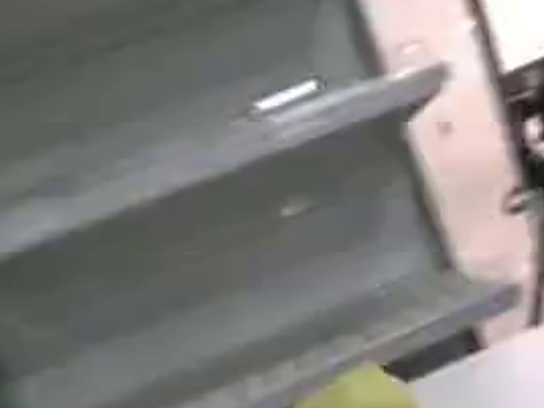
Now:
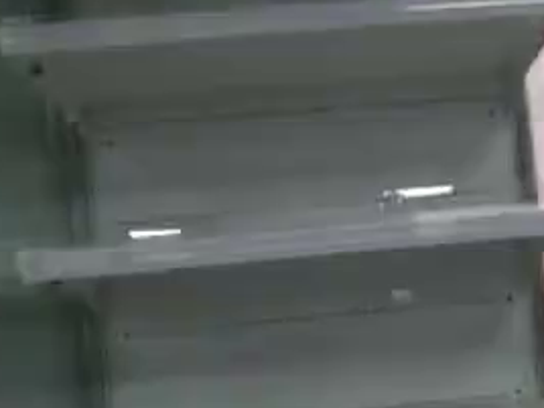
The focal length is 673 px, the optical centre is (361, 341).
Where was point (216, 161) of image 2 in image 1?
[42, 119]
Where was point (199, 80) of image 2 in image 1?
out of view
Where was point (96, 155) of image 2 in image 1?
out of view
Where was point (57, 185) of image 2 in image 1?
out of view
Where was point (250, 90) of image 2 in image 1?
[52, 31]
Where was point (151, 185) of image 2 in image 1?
out of view
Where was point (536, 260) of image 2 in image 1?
[400, 133]
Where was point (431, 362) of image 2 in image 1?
[326, 265]
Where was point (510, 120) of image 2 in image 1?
out of view
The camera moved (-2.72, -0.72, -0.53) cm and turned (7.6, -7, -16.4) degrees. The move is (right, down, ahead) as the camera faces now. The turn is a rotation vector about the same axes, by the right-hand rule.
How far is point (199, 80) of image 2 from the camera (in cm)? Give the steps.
In image 1: out of view, so can't triangulate
Depth ≈ 120.7 cm
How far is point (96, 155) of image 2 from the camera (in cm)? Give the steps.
In image 1: out of view, so can't triangulate
Depth ≈ 135.1 cm
